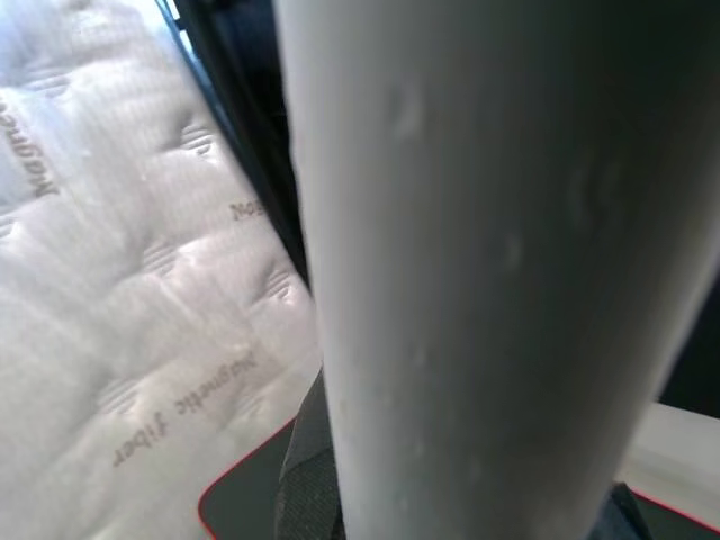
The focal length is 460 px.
The camera is separated from the grip at 483,282 by 62 millimetres.
The camera is separated from pixel 614,379 by 80 millimetres.
The camera is separated from pixel 28,59 by 533 millimetres.
